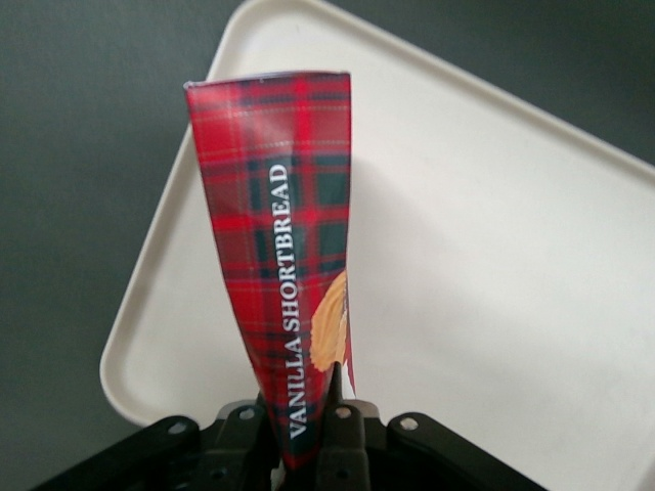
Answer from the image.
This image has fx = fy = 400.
> Depth order question: does the box at (282, 265) come after the point at (476, 264) going away from the camera? True or false?
false
> Depth-wise, the point at (231, 216) or the point at (39, 69): which comes first?
the point at (231, 216)
> Say how far the point at (476, 264) is from the box at (282, 265).
17.2 cm
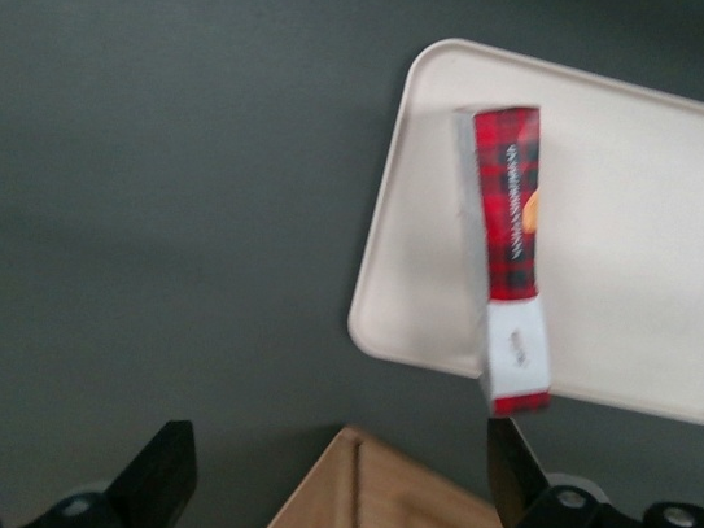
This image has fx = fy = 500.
> Depth order question: does the point at (460, 107) come after the box at (510, 254) going away from the camera? True or false?
true
> Say how far the box at (510, 254) is from the point at (607, 39).
20.2 cm
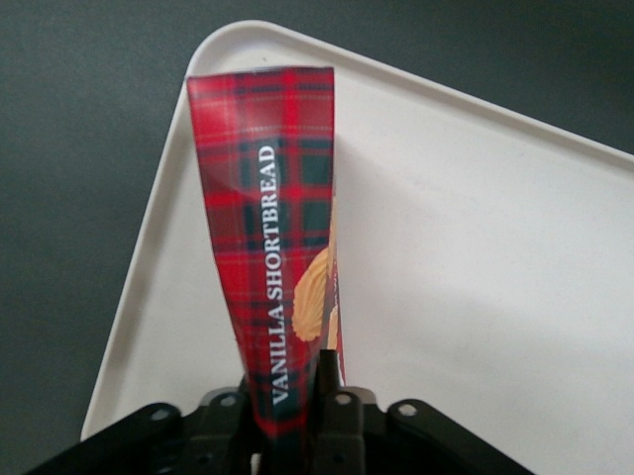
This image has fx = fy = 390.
> Depth order question: does the box at (267, 237) come after the tray at (475, 257) going away from the camera? True or false?
false
> Say how far the box at (267, 237) is from the point at (127, 225).
13.5 cm
